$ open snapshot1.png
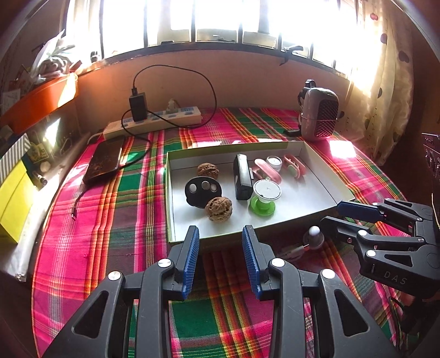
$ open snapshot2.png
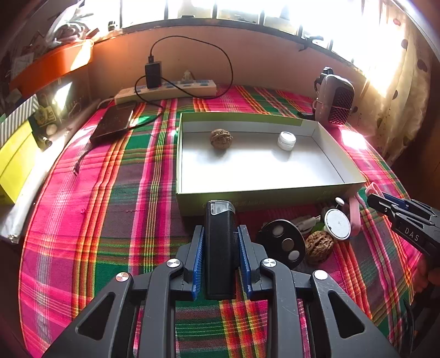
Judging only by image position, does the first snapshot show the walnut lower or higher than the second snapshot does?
Lower.
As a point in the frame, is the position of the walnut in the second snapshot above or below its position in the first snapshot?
Above.
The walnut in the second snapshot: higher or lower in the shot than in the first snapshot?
Higher.
